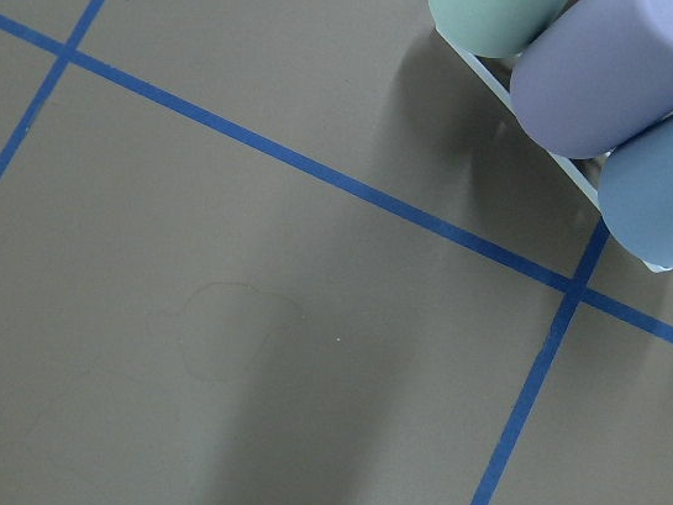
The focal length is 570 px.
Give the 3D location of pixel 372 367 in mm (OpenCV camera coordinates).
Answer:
(23, 75, 375)

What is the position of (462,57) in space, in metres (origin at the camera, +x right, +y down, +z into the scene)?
(0.088, -0.136, 0.393)

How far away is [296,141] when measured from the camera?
0.40 metres

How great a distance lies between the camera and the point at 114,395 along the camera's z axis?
0.39 meters

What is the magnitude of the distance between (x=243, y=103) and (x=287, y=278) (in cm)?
12.9

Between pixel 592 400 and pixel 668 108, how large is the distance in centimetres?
19.0

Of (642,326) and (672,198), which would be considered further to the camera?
(642,326)

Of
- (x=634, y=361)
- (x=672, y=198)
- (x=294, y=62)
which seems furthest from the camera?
(x=294, y=62)

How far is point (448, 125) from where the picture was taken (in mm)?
389

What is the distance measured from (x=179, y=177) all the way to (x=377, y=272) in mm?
154

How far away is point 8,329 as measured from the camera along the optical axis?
0.40 meters

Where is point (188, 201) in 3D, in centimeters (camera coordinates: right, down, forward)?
(-10.3, -3.5, 39.8)

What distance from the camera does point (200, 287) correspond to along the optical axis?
39.0 centimetres

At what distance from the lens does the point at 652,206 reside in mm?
281

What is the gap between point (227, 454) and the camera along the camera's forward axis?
376 mm

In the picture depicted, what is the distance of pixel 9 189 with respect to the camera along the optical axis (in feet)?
1.34

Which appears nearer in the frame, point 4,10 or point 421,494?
point 421,494

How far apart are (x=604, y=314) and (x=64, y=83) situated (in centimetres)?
40.9

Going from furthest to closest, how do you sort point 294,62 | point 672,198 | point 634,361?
point 294,62
point 634,361
point 672,198

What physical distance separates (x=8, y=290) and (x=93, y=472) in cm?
13.8

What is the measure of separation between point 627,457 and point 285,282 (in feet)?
0.80

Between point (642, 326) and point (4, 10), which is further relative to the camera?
point (4, 10)

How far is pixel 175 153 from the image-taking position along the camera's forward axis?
0.40 m
